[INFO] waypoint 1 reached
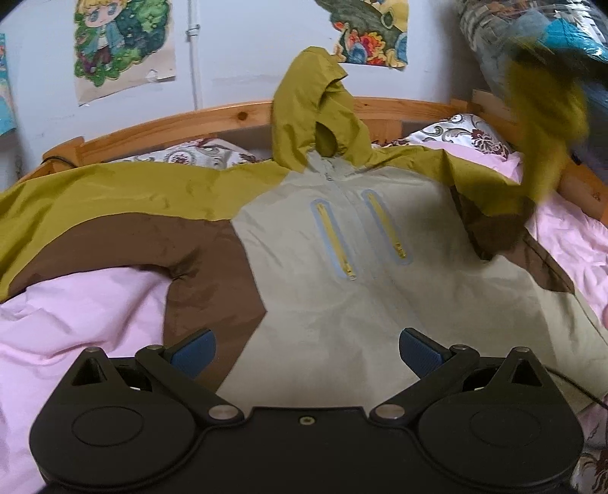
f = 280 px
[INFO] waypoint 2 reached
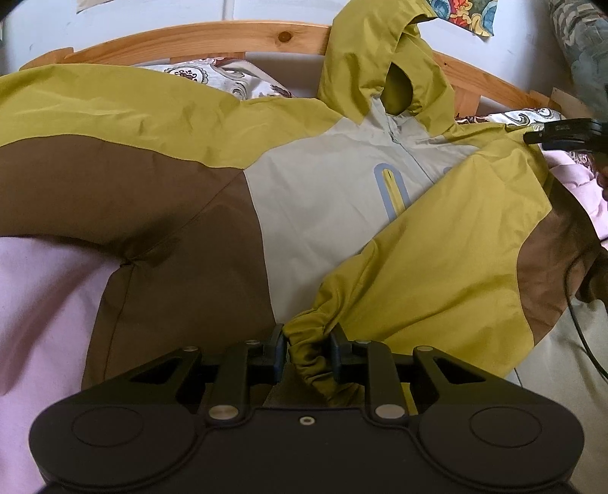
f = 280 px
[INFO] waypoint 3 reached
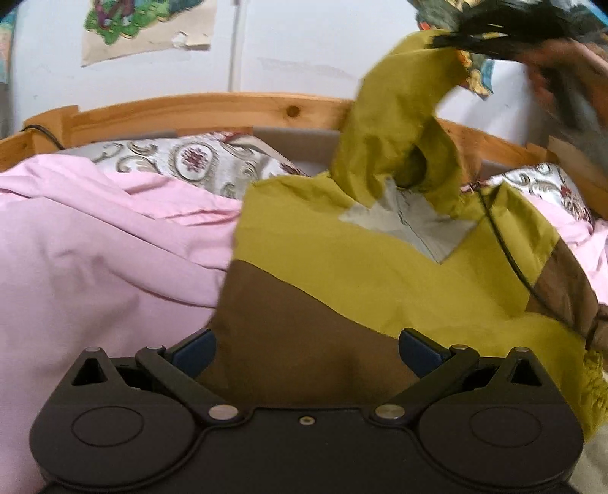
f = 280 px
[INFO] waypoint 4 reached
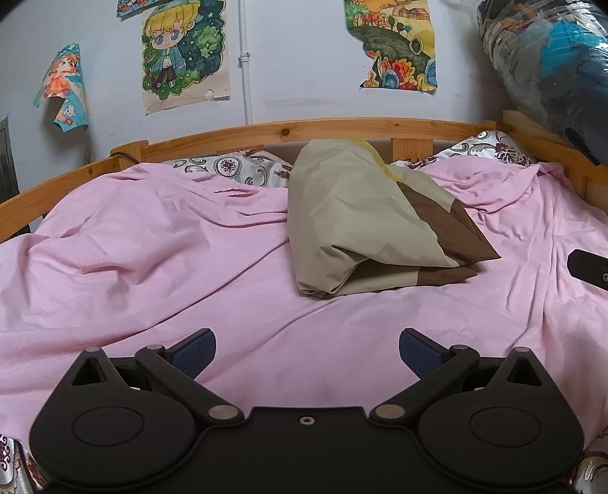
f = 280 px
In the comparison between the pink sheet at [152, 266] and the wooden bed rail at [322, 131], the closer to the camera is the pink sheet.
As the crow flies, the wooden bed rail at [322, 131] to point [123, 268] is 0.55 meters.
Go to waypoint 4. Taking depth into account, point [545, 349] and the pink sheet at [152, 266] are 0.49 meters apart.
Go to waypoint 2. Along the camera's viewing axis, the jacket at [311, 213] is 0.22 meters out.
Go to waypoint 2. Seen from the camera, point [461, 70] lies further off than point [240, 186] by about 0.17 meters.
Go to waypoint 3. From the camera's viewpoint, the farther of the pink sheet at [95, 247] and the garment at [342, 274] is the garment.
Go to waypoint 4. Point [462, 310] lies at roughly 0.30 meters from the camera.
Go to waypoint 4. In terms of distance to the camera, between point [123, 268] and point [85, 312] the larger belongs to point [123, 268].
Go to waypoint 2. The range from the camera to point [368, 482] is 0.04 meters.
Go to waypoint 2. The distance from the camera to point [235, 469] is 0.04 meters.
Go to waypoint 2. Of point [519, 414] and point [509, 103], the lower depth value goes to point [519, 414].
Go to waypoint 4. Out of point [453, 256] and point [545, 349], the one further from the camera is point [453, 256].
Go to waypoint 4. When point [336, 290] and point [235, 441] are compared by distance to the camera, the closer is point [235, 441].
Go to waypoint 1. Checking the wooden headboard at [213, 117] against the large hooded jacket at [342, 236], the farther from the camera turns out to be the wooden headboard.
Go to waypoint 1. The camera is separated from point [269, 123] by 0.55 meters.
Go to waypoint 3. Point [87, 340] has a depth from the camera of 0.13 meters.
